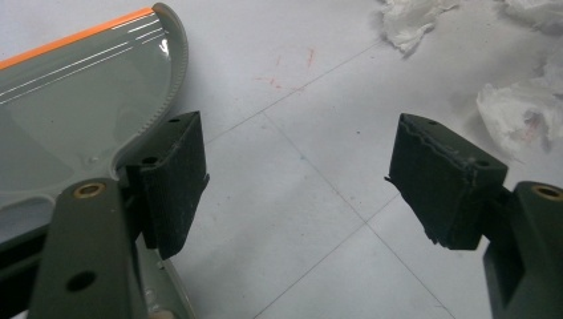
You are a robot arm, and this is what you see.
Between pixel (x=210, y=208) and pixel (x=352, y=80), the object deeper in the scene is pixel (x=352, y=80).
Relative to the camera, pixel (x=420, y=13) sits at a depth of 237mm.
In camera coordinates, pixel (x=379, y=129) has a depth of 181mm.
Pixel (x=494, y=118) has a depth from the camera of 172mm.
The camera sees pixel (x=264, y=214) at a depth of 153mm.
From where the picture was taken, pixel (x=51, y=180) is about 160mm away.
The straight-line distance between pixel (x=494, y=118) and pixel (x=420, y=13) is 117mm.
